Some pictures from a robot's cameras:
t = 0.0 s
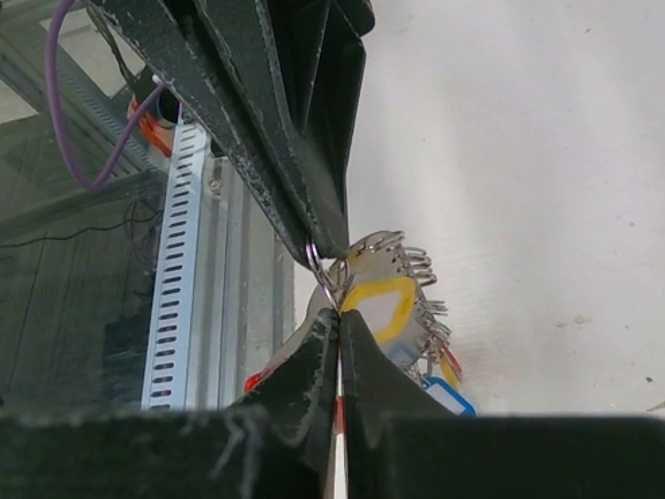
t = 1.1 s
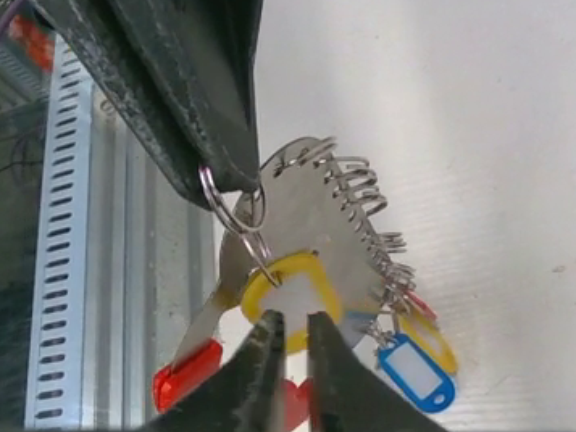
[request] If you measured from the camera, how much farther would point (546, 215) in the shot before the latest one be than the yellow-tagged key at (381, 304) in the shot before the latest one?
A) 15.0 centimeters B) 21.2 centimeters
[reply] B
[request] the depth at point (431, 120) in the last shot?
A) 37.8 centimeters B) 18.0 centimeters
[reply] A
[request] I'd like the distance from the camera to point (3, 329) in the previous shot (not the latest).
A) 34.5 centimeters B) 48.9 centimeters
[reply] B
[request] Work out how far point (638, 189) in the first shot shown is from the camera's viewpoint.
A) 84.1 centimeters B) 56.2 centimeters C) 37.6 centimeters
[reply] C
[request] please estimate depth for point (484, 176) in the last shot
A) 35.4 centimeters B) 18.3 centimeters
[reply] A
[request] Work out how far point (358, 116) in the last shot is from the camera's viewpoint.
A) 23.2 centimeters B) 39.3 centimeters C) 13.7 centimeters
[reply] B
